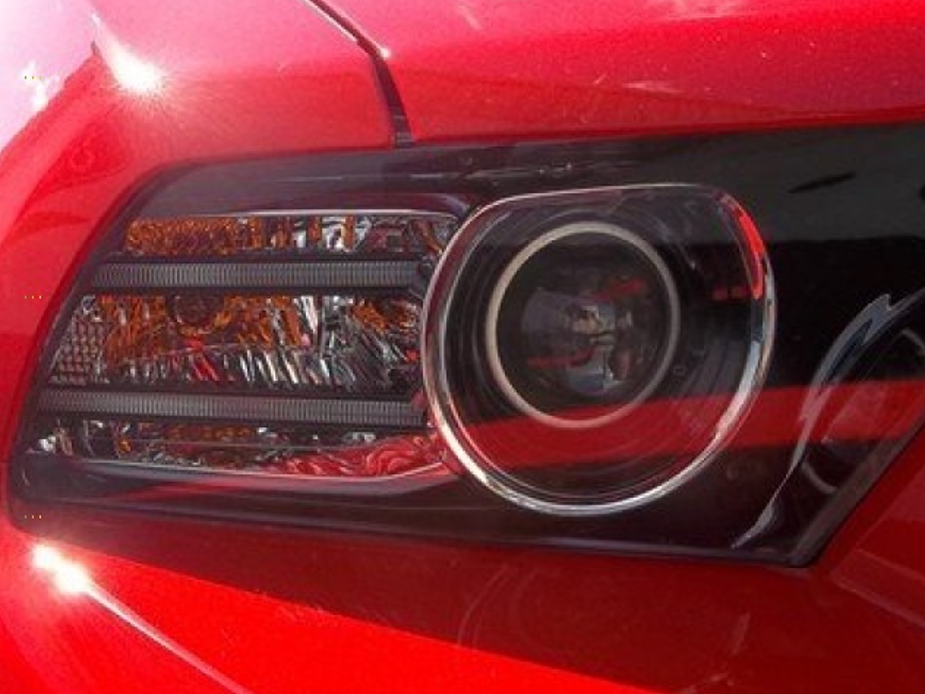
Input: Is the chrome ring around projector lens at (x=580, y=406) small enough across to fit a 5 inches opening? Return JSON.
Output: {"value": false}
